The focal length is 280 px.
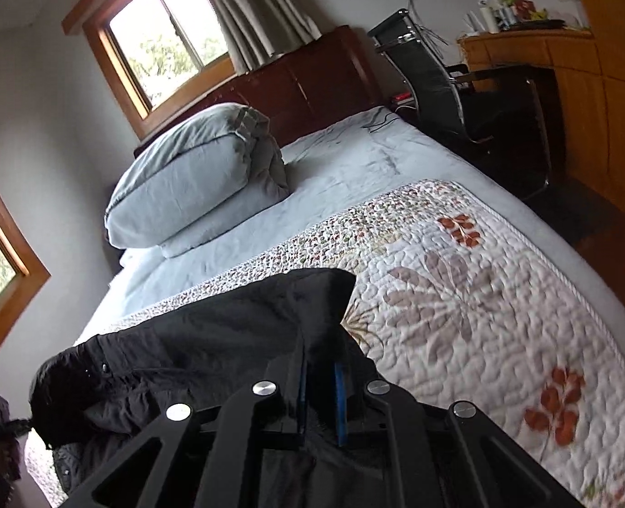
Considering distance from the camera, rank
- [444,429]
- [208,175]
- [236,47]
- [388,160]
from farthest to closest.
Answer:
[236,47] → [208,175] → [388,160] → [444,429]

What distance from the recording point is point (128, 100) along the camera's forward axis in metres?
1.649

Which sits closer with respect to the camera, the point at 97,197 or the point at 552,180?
the point at 552,180

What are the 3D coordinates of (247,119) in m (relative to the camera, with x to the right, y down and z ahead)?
(-0.258, -0.536, 0.999)

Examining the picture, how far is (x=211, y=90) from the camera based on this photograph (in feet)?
5.371

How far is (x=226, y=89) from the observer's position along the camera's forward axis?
1.630m

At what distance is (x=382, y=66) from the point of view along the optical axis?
1.516 meters

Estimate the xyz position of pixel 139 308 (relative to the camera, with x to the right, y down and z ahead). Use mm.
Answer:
(-649, 198, 889)

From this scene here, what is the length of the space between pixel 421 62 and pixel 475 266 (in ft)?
3.167

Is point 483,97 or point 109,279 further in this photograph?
point 109,279

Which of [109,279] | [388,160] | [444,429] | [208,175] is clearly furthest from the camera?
[109,279]

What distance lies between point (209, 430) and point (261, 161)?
1.065 metres

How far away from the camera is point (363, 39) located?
1.446 metres

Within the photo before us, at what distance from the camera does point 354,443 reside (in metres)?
0.062

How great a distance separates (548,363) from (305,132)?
1.794m

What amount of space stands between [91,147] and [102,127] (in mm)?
236

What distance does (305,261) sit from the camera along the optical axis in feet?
1.871

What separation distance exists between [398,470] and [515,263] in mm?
360

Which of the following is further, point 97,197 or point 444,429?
point 97,197

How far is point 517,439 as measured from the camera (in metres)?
0.149

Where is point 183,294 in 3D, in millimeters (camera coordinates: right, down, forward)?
(-401, 123, 799)

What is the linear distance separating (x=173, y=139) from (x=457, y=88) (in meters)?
1.099

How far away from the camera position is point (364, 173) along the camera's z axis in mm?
785
